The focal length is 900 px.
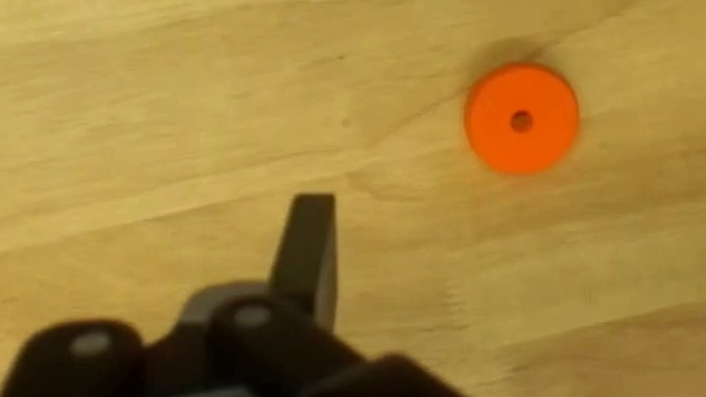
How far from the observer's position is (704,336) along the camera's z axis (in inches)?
12.87

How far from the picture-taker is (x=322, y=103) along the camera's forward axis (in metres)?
0.300

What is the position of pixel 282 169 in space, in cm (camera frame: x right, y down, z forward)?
(-2.4, -1.0, 30.7)

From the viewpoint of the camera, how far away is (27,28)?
292 mm

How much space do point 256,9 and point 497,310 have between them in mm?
135

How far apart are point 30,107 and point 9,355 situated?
89mm

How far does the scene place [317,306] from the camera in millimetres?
129

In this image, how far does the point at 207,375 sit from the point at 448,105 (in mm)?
200

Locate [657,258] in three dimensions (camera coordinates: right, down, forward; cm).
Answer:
(10.8, 2.1, 31.8)

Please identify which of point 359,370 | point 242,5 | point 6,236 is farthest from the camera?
point 6,236

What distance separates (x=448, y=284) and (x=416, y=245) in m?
0.019

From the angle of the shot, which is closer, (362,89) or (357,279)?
(362,89)

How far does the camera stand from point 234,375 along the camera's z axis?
0.111m

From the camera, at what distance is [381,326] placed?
0.325 meters

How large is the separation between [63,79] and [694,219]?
220 millimetres

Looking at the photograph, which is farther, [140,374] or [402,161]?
[402,161]

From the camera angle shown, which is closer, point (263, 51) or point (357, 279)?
point (263, 51)

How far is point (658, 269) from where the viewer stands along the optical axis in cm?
31.9

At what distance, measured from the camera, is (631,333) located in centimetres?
32.6

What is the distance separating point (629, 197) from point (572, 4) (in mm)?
71

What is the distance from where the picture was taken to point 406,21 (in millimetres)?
292

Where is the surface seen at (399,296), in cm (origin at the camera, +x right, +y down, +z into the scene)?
(1.7, 3.4, 32.2)

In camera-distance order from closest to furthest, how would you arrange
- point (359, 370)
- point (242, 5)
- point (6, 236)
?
point (359, 370) → point (242, 5) → point (6, 236)
